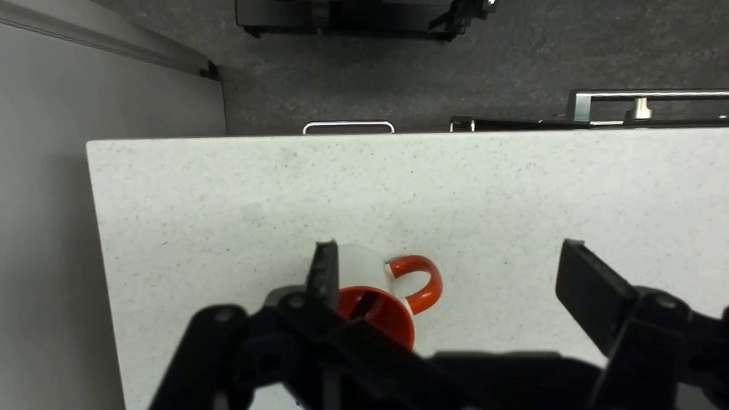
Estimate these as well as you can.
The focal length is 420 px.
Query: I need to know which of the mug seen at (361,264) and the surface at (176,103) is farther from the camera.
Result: the surface at (176,103)
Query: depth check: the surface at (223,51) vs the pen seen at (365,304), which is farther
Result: the surface at (223,51)
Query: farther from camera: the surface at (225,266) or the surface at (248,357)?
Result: the surface at (225,266)
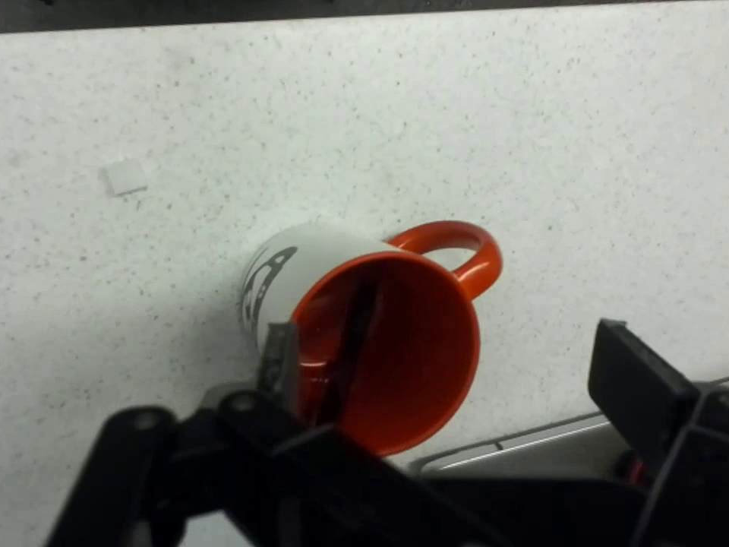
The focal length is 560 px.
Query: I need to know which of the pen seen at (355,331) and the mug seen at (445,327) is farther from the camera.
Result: the pen
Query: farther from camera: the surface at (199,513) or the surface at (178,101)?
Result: the surface at (178,101)
